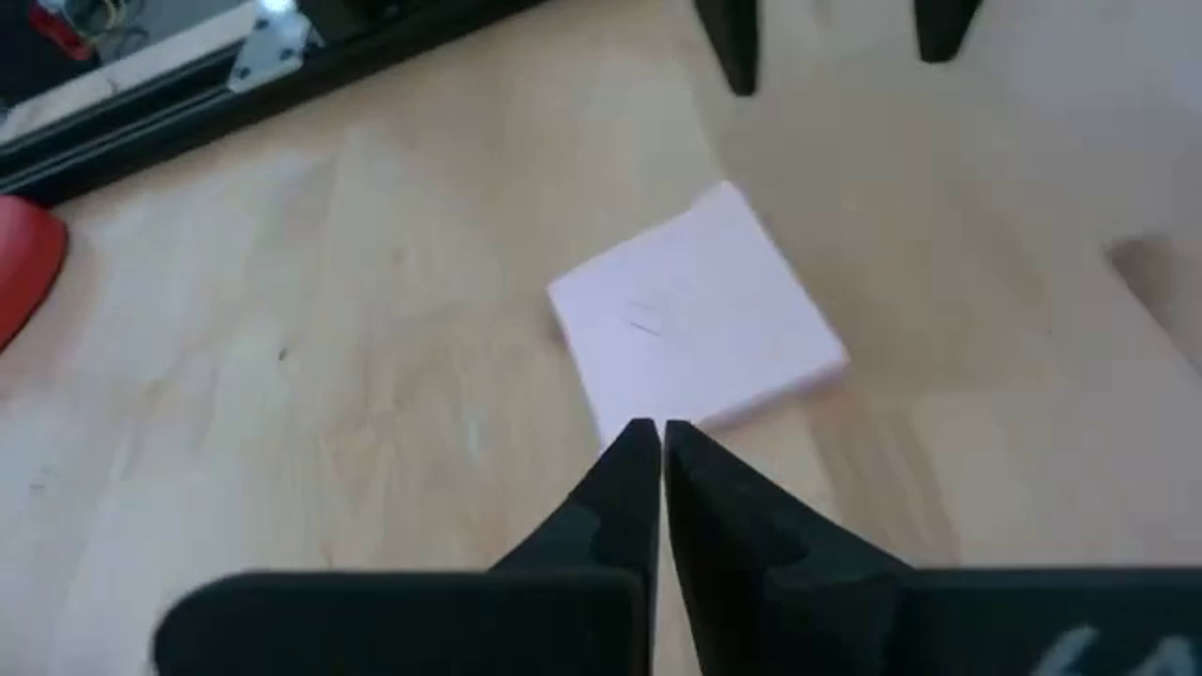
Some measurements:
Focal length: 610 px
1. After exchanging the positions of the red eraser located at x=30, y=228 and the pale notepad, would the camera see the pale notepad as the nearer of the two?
No
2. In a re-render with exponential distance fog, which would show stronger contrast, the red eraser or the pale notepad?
The pale notepad
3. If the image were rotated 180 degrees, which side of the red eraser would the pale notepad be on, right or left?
Left
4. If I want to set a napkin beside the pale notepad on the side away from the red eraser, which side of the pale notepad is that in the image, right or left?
Right
